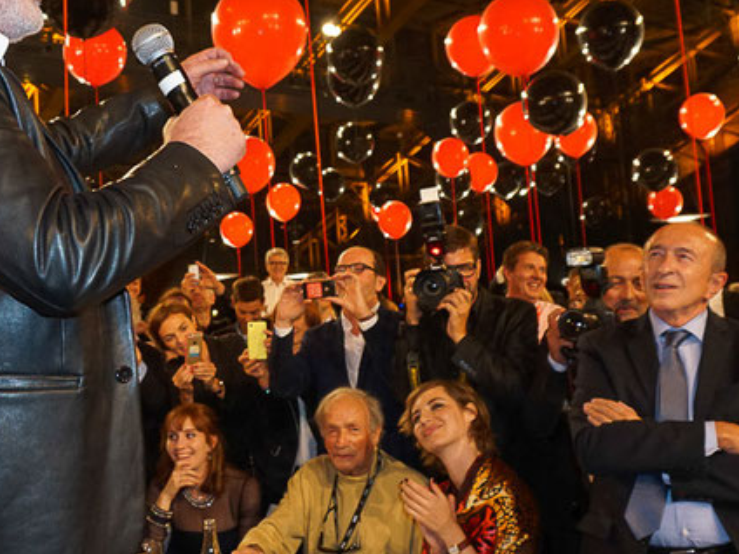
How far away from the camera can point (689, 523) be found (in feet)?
8.34

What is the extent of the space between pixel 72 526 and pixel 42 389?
0.43 ft

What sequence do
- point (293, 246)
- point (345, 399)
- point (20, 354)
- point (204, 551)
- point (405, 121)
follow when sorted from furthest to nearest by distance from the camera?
point (293, 246) → point (405, 121) → point (345, 399) → point (204, 551) → point (20, 354)

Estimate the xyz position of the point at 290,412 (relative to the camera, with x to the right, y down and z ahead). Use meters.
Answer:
(-0.35, 0.59, 4.16)

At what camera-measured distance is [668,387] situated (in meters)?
2.68

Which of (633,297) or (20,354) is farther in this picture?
(633,297)

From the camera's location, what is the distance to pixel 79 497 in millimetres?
880

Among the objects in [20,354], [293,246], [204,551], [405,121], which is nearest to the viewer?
[20,354]

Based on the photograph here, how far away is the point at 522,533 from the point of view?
2.55 metres

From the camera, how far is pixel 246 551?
97.4 inches

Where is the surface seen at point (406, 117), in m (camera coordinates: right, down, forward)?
(0.44, -1.93, 11.40)

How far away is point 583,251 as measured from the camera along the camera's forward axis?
4.03 meters

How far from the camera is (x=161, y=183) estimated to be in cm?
89

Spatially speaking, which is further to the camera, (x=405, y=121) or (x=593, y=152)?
(x=593, y=152)

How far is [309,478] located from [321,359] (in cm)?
97

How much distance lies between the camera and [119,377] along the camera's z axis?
0.96 meters

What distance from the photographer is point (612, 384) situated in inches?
109

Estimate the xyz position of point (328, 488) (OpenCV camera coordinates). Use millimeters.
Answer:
(-134, 668, 3018)

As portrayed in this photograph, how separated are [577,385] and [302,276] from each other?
151 centimetres

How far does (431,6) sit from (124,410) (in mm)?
12094

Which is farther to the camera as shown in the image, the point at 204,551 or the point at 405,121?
the point at 405,121

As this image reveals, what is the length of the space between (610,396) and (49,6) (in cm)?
296

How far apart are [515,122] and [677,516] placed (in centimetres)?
540
